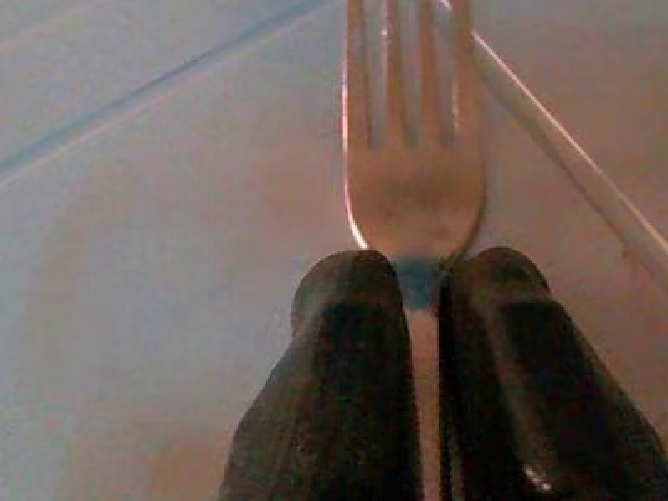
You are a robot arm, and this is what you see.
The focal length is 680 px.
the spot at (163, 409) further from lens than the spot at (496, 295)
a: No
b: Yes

b

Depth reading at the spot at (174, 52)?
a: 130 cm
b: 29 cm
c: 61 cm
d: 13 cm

d

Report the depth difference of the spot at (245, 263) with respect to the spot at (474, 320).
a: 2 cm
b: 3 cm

b

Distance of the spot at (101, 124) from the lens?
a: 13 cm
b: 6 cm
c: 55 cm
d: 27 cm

a

